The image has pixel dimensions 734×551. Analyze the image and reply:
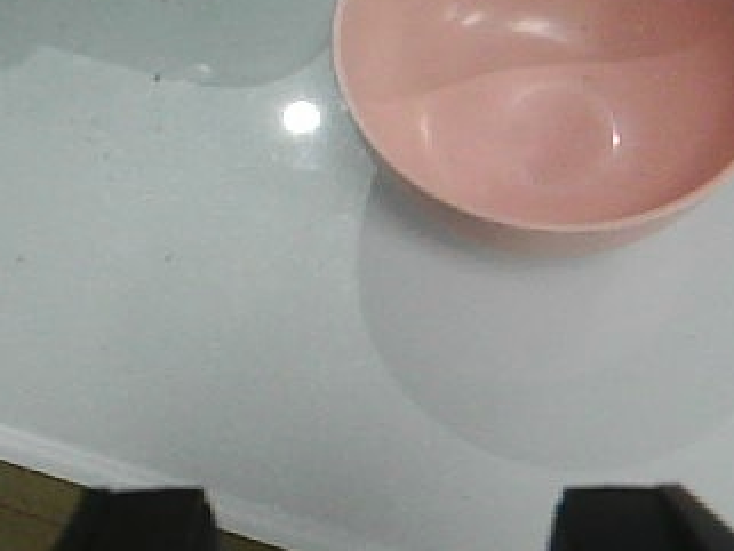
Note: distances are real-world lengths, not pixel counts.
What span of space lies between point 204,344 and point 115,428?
3.8 cm

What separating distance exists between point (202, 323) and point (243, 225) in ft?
0.124

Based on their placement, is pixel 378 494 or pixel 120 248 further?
pixel 120 248

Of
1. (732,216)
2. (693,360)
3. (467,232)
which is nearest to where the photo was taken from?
(467,232)

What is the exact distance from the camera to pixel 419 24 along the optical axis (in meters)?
0.374

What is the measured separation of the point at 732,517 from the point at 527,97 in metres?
0.151

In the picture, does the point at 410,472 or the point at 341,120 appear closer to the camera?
the point at 410,472

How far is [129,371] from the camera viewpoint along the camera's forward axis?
1.165 feet

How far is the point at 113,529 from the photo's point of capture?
0.103 metres

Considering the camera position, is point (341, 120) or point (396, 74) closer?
point (396, 74)

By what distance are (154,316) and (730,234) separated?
191 millimetres

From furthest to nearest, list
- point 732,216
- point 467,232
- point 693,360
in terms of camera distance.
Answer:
point 732,216 > point 693,360 > point 467,232

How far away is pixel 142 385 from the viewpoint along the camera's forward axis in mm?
353

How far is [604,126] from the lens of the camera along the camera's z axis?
0.380m

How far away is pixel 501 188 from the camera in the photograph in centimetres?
37.1

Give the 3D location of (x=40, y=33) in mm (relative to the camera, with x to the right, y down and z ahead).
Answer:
(-120, -89, 412)

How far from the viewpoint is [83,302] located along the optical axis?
365 mm

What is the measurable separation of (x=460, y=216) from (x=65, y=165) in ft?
0.493

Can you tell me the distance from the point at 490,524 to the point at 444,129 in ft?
0.436

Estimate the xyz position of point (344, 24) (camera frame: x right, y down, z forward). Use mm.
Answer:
(-7, -77, 342)

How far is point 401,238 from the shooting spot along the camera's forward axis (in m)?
0.376

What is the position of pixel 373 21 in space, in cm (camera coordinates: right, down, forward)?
(0.2, -8.1, 35.8)

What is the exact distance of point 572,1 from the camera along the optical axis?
382 millimetres
